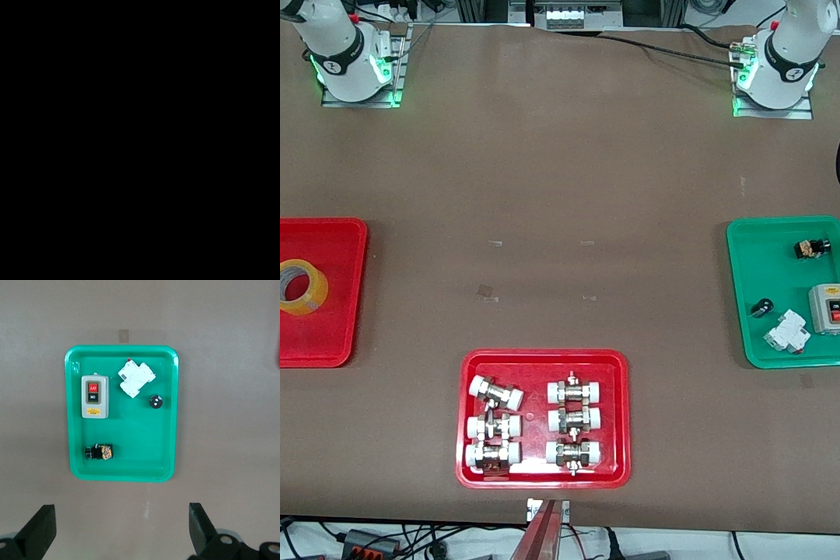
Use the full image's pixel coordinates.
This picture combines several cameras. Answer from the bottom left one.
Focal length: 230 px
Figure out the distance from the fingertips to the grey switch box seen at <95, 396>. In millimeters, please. 378 millimeters in a straight line.
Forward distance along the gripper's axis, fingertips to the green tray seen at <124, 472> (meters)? Approximately 0.414 meters.
